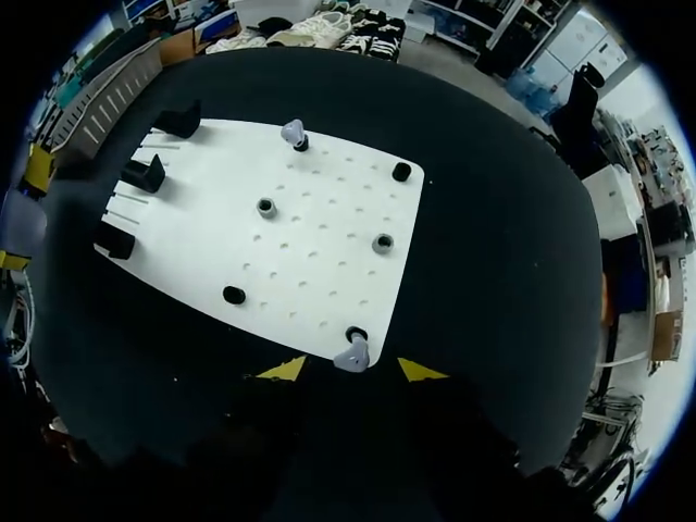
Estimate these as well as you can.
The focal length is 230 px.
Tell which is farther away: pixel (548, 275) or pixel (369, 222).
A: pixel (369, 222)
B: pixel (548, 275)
B: pixel (548, 275)
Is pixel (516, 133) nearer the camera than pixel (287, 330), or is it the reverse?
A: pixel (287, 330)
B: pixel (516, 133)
A: pixel (287, 330)
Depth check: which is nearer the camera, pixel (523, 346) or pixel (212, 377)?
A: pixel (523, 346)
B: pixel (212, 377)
B: pixel (212, 377)
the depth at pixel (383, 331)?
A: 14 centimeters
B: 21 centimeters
A: 14 centimeters
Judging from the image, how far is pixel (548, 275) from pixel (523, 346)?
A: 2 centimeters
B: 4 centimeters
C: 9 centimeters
C: 9 centimeters
